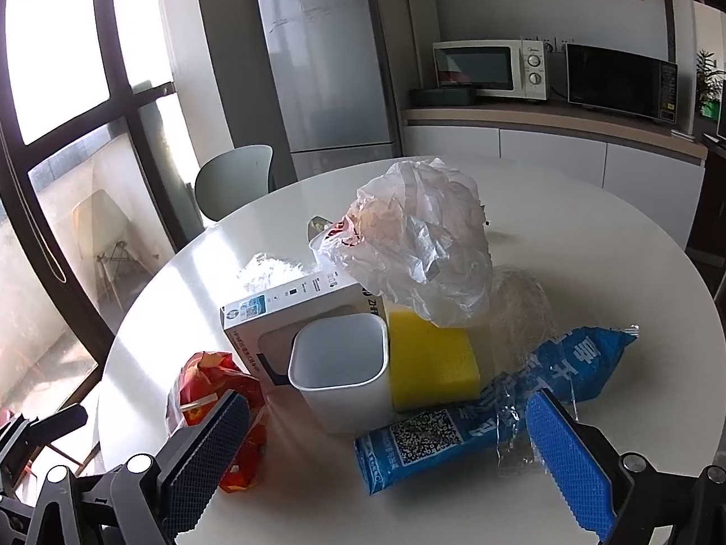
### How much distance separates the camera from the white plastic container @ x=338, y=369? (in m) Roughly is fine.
Along the camera's viewing axis, the white plastic container @ x=338, y=369 is 0.24 m out.

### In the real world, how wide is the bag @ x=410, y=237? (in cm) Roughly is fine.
The breadth of the bag @ x=410, y=237 is about 11 cm.

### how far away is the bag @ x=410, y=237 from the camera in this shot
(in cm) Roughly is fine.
From the viewpoint of this photo, the bag @ x=410, y=237 is 22 cm away.

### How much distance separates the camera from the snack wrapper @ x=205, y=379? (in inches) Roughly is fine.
The estimated depth of the snack wrapper @ x=205, y=379 from the camera is 7 in.

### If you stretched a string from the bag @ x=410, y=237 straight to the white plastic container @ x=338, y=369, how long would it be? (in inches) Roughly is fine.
The Euclidean distance from the bag @ x=410, y=237 to the white plastic container @ x=338, y=369 measures 4 in.

